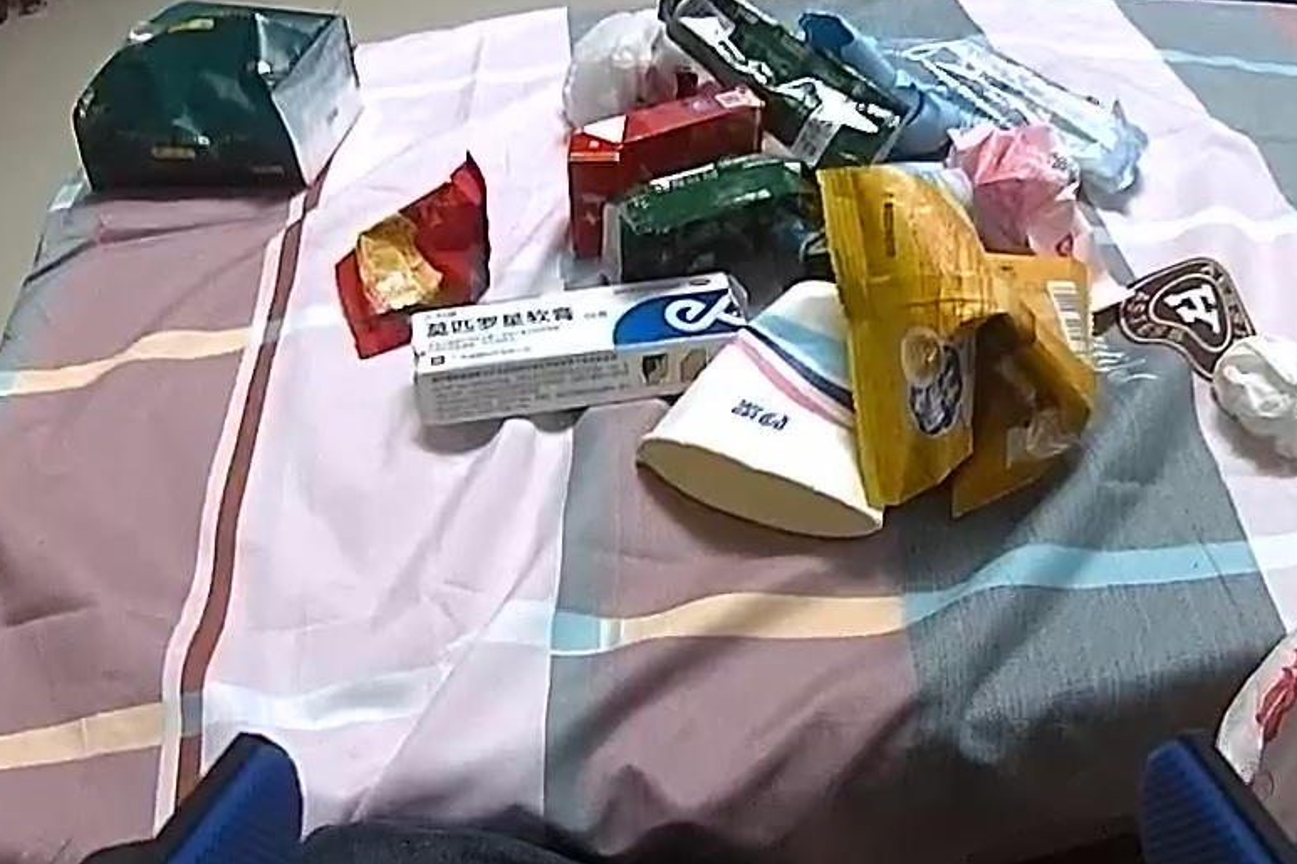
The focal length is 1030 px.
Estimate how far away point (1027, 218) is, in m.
0.429
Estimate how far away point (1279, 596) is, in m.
0.353
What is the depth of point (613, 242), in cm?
43.5
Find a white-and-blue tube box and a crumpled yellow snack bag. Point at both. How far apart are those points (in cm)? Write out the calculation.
White-and-blue tube box: at (576, 351), depth ≈ 39.8 cm
Crumpled yellow snack bag: at (953, 343), depth ≈ 32.3 cm
Offset in the image plane ≈ 13.0 cm
Depth offset = 39.8 - 32.3 = 7.5 cm
Distance = √(offset in the image plane² + depth offset²) = √(13.0² + 7.5²) = 15.0 cm
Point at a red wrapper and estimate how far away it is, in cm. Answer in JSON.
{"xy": [425, 237], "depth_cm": 44.4}
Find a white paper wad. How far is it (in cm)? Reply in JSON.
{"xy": [1267, 385], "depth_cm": 38.8}
